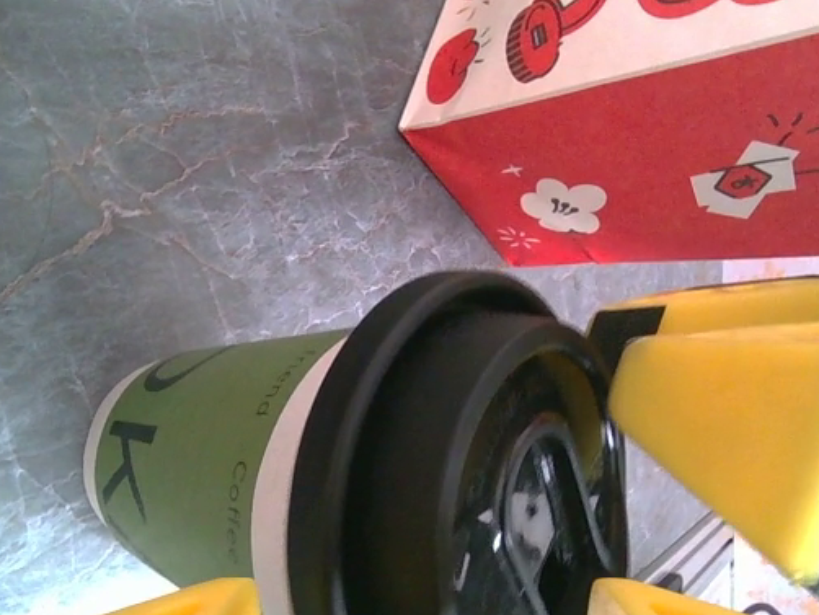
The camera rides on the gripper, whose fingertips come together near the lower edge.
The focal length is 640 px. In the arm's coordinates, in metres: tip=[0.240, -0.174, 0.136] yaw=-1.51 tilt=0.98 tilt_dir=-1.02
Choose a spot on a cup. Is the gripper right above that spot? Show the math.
Cup: at (203, 467)
Where the gripper would land: (214, 542)
Error right in the image ≈ -0.002 m
Error up in the image ≈ 0.015 m
Image right, in the arm's axes = (cos(yaw), sin(yaw)) = (cos(-1.51), sin(-1.51)) = (0.061, -0.998)
Image up, in the arm's axes = (-sin(yaw), cos(yaw)) = (0.998, 0.061)
Move = error right × image right + error up × image up = -0.002 × (0.061, -0.998) + 0.015 × (0.998, 0.061) = (0.015, 0.003) m
Goal = tip + move = (0.240, -0.174) + (0.015, 0.003) = (0.255, -0.171) m
Length of the move = √(0.015² + 0.003²) = 0.015 m
Lined up (within 0.02 m)? 0.015 < 0.02, so yes
